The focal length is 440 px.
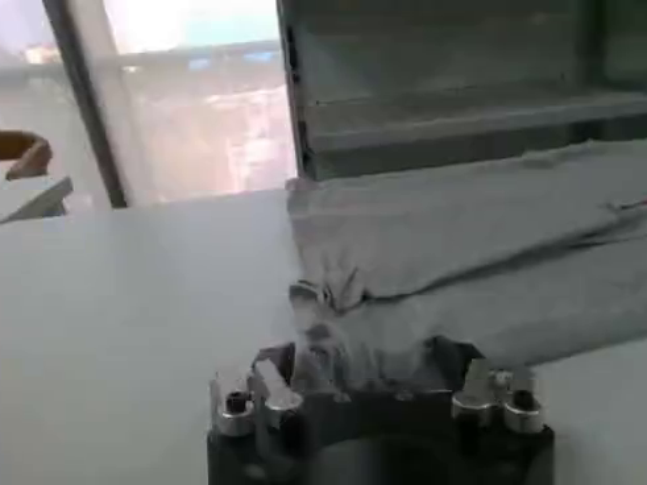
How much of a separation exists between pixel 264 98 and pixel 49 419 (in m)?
1.429

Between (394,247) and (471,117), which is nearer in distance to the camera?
(394,247)

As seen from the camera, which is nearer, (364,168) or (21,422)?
(21,422)

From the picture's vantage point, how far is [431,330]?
0.232 meters

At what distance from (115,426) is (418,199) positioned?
293mm

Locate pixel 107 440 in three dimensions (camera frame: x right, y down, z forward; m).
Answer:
(-0.094, 0.086, 0.190)

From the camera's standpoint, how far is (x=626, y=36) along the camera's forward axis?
1.175 meters

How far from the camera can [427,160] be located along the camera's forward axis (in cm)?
141.0

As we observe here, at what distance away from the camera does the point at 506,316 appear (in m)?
0.235

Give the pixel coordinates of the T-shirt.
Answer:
(510, 265)

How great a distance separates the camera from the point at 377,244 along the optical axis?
0.327 metres

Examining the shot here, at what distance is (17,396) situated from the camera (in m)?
0.222

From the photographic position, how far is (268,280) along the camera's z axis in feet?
0.970

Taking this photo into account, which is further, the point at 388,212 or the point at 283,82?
the point at 283,82

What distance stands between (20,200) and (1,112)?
1287mm

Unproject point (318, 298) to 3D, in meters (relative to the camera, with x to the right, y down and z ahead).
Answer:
(-0.003, 0.035, 0.268)

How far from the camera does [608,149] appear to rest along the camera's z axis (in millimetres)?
466

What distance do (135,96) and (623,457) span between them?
164.9 centimetres
